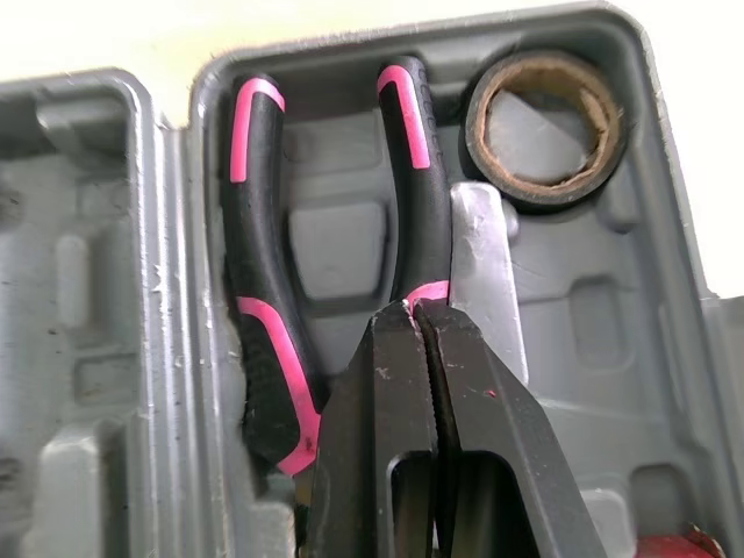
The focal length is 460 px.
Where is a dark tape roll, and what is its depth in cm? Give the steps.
Pixel: (559, 74)
Opposite edges: (499, 61), (587, 194)
Size in the image = sqrt((587 - 499)**2 + (194 - 61)**2) = 159 px
Actual size ~ 3.9 cm
Depth = focal length * actual size / size in the image = 460 * 3.9 / 159 = 11.3 cm
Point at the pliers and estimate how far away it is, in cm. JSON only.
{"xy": [287, 390], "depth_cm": 9.8}
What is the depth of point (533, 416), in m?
0.06
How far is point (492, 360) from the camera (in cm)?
7.3
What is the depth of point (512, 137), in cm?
11.1
